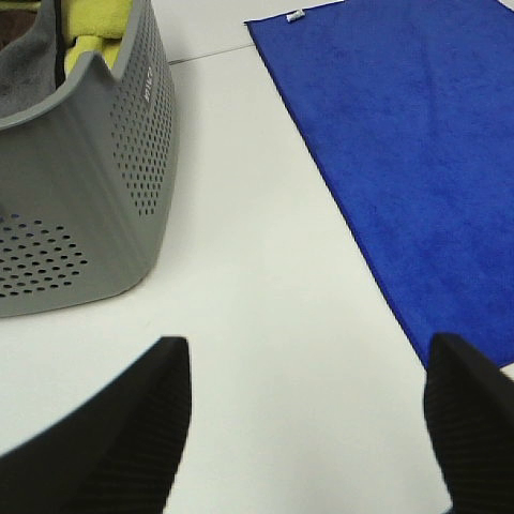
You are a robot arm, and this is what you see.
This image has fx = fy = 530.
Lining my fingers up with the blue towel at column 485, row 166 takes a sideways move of 18.0 cm to the right.
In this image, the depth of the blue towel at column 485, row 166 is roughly 51.5 cm.
